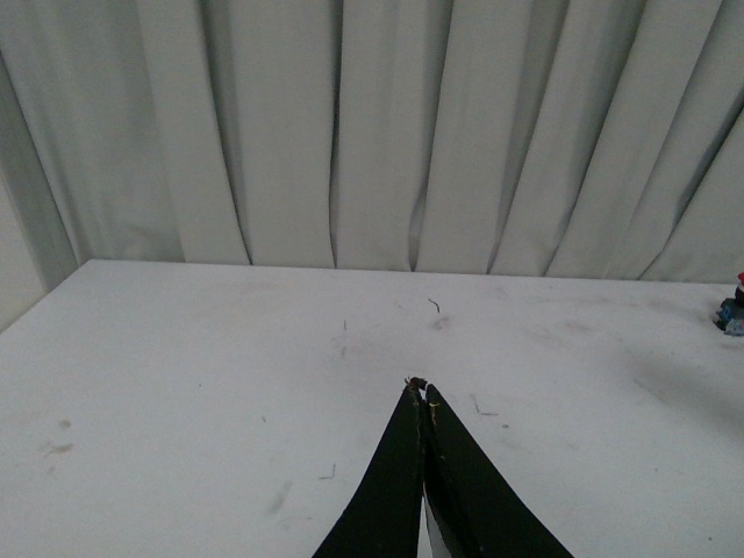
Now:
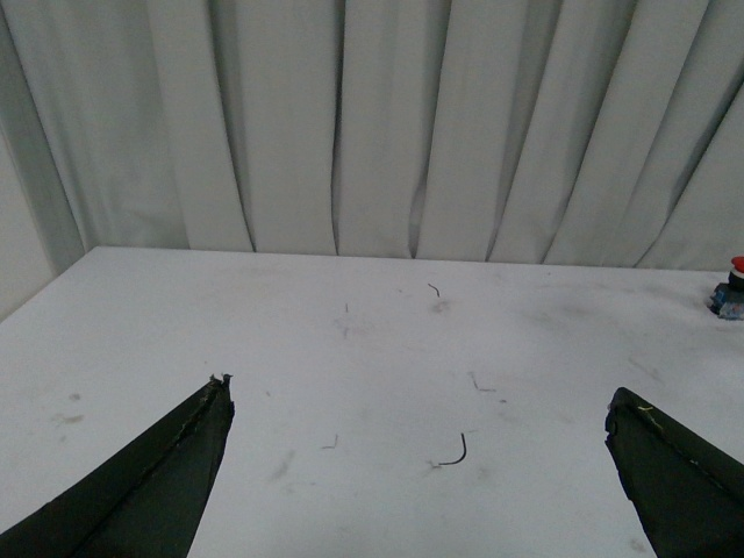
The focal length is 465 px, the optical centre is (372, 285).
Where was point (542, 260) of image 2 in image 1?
[544, 273]
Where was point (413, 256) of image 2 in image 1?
[412, 269]
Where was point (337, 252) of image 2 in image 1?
[335, 265]
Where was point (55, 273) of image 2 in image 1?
[46, 290]
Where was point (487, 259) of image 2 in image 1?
[488, 272]
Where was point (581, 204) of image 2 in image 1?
[585, 216]
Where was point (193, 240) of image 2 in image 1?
[188, 252]
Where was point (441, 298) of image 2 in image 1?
[441, 314]
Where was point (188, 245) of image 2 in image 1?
[183, 258]
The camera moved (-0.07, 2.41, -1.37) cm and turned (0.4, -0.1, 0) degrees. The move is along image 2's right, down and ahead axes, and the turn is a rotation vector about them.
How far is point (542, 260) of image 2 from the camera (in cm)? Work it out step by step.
Same point in image 1: (544, 273)
Lens distortion: small
Corrected for the turn = (544, 273) rotated by (-0.4, 0.1, 0) degrees = (545, 276)
Shift in y = 276 - 260 = 16 px
Pixels from centre = 276 - 285 = -9 px
Depth = (focal length × move down - pixels from centre × move ahead) / shift = (465 × 2.41 - (-9) × (-1.37)) / 16 = (1120.65 - 12.33) / 16 = 1108.32 / 16 = 69.3 cm
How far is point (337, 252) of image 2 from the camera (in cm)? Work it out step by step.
Same point in image 1: (335, 265)
Lens distortion: small
Corrected for the turn = (335, 265) rotated by (-0.4, 0.1, 0) degrees = (336, 268)
Shift in y = 268 - 252 = 16 px
Pixels from centre = 268 - 285 = -17 px
Depth = (focal length × move down - pixels from centre × move ahead) / shift = (465 × 2.41 - (-17) × (-1.37)) / 16 = (1120.65 - 23.29) / 16 = 1097.36 / 16 = 68.6 cm
